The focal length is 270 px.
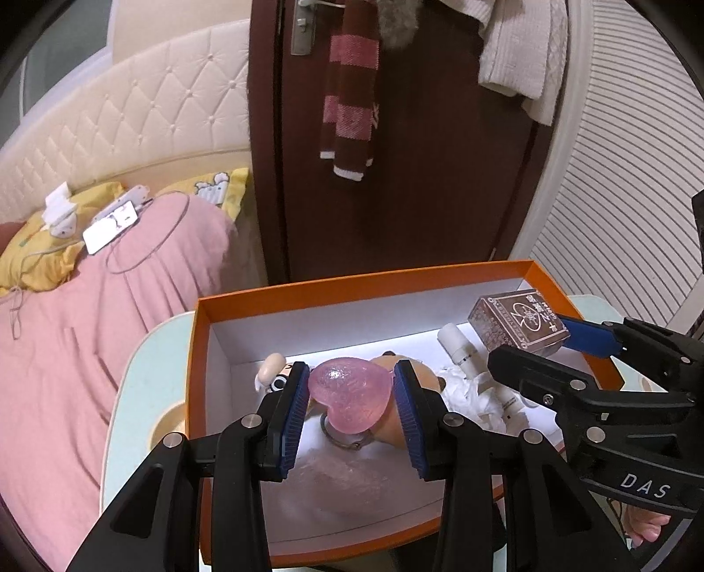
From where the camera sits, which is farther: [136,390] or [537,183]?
[537,183]

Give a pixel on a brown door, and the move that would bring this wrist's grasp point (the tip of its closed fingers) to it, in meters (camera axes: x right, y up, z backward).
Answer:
(418, 176), offset (0.167, 0.343, -0.487)

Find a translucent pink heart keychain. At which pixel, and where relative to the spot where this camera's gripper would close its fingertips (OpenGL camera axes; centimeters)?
[349,391], offset (-0.1, -0.4, 2.3)

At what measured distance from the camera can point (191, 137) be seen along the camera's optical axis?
476 millimetres

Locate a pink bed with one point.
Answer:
[110, 308]

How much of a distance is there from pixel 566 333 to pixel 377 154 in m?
0.583

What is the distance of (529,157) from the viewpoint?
554 millimetres

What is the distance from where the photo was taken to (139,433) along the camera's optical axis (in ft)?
0.404

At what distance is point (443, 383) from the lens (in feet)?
0.487

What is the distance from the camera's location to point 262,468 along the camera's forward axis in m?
0.061

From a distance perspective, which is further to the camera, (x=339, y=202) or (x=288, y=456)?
(x=339, y=202)

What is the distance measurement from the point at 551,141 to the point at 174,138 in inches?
39.03

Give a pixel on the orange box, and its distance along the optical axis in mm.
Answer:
[352, 282], 145 mm

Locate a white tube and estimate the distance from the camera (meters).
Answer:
(457, 350), 0.174 meters

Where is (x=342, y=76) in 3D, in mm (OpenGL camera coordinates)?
(-18, 405, -370)

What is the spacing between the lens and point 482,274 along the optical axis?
172mm

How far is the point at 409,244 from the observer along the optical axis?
2.534 ft

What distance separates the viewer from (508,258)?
2.652 feet

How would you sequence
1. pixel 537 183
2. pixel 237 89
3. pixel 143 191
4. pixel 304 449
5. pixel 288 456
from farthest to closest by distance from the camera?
pixel 537 183 > pixel 143 191 > pixel 237 89 > pixel 304 449 > pixel 288 456

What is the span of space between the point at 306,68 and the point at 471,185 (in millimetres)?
511

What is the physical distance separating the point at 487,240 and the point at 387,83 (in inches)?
21.88

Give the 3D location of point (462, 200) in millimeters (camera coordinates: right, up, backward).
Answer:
(305, 271, -672)

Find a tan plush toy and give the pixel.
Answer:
(418, 374)
